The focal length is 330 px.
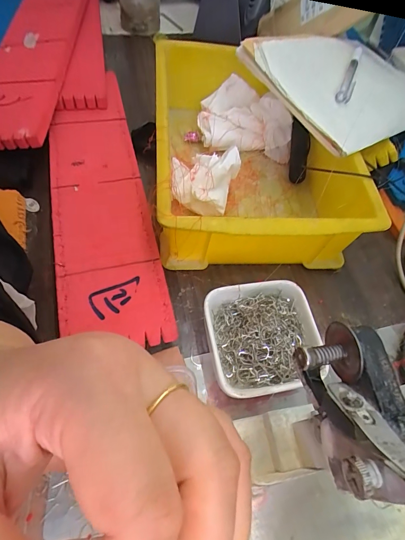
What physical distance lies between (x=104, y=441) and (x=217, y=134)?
33.3 centimetres

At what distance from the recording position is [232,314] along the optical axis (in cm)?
26.0

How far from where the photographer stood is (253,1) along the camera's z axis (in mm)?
422

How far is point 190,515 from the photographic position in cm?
8.2

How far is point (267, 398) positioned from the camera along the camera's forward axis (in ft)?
0.787

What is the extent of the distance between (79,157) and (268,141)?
195 mm

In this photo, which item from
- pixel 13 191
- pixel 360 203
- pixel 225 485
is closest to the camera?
pixel 225 485

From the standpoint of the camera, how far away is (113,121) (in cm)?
35.1

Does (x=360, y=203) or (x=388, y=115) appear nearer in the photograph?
(x=360, y=203)

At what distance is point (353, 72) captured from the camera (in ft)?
1.100

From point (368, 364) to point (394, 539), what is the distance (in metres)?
0.147

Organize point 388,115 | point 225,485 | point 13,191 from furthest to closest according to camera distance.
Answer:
1. point 388,115
2. point 13,191
3. point 225,485

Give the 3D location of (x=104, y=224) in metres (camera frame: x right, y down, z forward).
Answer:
(-0.084, -0.039, 0.280)

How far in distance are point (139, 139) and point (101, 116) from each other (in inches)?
1.88

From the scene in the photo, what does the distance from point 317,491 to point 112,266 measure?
0.208 meters

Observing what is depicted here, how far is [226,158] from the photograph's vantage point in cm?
31.3

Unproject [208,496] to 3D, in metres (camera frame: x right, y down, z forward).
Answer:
(0.002, 0.058, 0.084)

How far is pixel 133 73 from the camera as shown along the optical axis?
0.409 m

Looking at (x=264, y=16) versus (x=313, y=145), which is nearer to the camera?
(x=313, y=145)

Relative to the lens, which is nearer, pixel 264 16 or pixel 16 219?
pixel 16 219

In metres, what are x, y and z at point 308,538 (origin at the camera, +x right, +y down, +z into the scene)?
(0.061, 0.155, 0.188)

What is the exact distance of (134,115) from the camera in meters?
0.419

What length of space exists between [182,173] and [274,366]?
0.185 m
